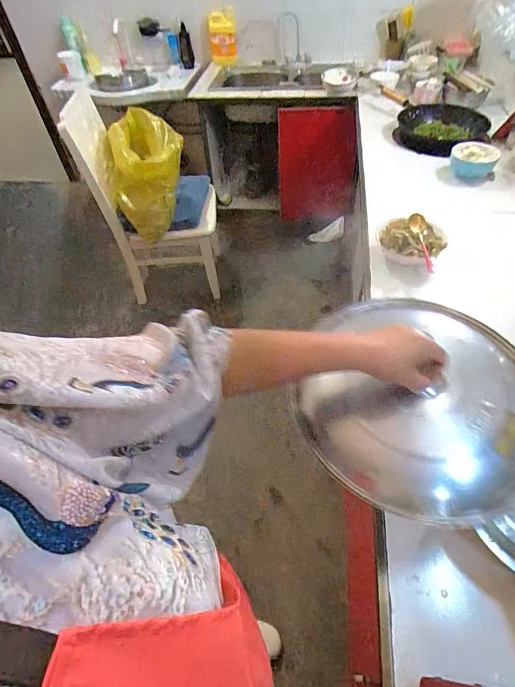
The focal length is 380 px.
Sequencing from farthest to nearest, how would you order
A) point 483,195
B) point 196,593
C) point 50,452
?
1. point 483,195
2. point 196,593
3. point 50,452

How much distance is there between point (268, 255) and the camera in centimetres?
225.5

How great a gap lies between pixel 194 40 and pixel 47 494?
2555mm

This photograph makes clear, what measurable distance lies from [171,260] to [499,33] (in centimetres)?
155.0

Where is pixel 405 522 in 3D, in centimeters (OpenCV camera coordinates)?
(22.1, 26.7, 57.4)

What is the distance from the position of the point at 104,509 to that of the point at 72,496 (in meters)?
0.025

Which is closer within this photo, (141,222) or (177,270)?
(141,222)

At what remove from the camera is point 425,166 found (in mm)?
1321

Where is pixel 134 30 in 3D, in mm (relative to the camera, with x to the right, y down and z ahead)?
(-606, -1537, 1887)

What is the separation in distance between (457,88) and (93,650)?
205.9 centimetres

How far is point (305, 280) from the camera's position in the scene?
215.2cm

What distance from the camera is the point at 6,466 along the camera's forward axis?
7.81 inches

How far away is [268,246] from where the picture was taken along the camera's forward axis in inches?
88.51

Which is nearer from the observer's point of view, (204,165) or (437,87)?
(437,87)

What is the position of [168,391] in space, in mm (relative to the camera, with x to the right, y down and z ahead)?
(-75, 41, 324)

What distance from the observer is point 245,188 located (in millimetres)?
2652

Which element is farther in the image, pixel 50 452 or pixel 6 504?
pixel 50 452

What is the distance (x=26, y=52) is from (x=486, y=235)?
2.459 metres

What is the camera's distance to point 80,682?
18.1 centimetres

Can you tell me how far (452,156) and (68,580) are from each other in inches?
58.00

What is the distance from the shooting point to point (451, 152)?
1251mm

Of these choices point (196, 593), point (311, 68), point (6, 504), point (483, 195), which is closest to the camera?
point (6, 504)

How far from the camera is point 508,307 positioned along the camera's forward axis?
124.8cm
